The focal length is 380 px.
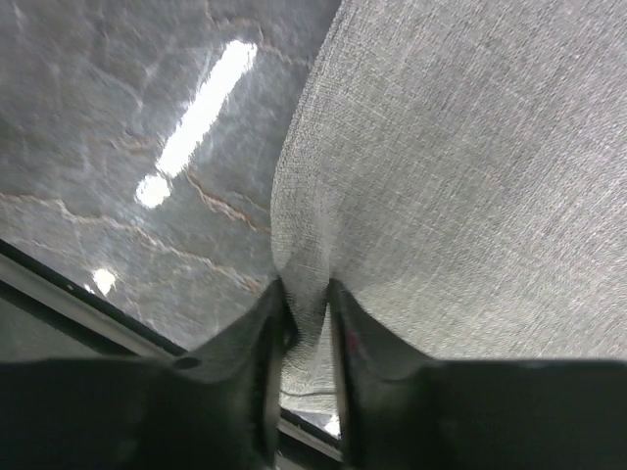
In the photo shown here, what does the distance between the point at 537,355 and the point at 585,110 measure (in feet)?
0.32

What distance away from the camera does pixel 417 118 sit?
125mm

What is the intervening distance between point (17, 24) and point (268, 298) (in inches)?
4.67

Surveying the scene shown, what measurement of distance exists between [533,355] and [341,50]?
0.14 meters

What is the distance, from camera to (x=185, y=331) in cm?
16.2

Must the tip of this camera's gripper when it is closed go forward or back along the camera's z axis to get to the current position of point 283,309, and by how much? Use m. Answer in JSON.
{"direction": "back", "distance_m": 0.037}

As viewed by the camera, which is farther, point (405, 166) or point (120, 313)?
point (120, 313)

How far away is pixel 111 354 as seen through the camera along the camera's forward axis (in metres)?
0.17

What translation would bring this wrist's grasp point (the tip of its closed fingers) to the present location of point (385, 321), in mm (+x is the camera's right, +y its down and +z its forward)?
(32, 14, 6)

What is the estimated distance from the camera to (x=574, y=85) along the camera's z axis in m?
0.12

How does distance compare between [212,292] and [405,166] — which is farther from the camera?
[212,292]

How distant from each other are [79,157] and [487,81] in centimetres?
14.1

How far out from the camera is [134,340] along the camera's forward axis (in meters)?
0.17

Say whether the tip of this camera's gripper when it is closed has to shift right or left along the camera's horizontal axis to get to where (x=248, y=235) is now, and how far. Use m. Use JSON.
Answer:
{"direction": "left", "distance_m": 0.022}

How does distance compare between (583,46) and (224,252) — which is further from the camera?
(224,252)

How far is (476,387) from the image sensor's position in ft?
0.11

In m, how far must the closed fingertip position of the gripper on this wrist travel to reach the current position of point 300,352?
0.03

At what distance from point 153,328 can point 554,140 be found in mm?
167

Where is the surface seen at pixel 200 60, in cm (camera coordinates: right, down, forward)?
(-3.6, -5.7, 12.4)

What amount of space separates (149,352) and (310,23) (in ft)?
0.48

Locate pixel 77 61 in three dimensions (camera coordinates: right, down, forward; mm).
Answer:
(-77, -58, 125)

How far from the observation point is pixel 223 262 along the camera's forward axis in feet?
0.49

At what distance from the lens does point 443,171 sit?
132 mm

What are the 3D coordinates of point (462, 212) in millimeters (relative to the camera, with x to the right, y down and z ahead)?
(54, -8, 137)

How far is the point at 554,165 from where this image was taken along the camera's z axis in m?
0.13
